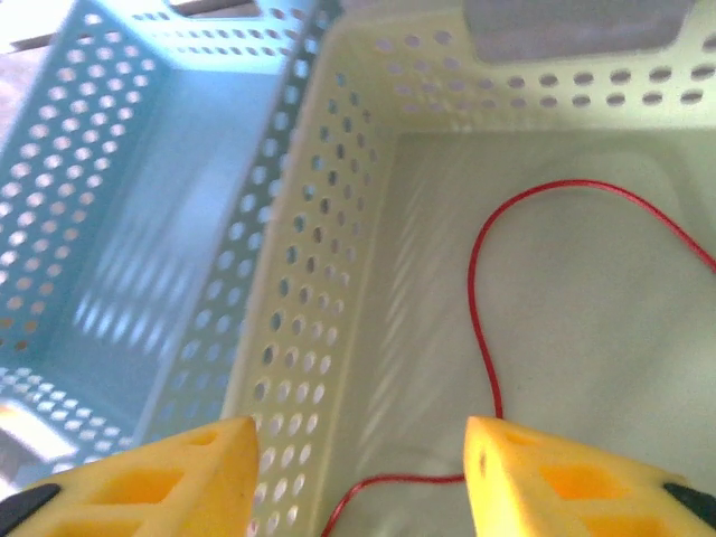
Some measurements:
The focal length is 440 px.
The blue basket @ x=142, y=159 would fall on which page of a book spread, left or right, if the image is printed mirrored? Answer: right
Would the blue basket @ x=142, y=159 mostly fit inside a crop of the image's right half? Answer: no
